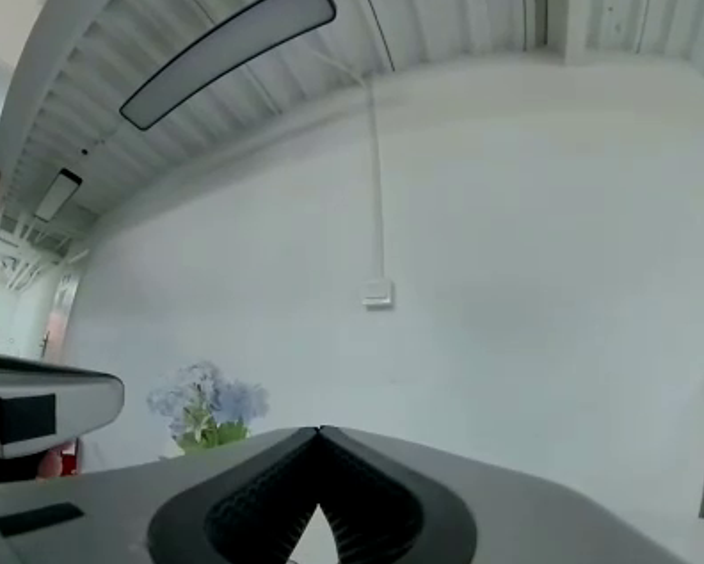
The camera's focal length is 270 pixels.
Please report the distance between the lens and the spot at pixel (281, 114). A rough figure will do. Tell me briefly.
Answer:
The z-distance from the camera to the spot at pixel (281, 114) is 1.5 metres.
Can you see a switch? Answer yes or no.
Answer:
yes
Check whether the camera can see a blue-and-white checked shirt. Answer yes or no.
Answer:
no
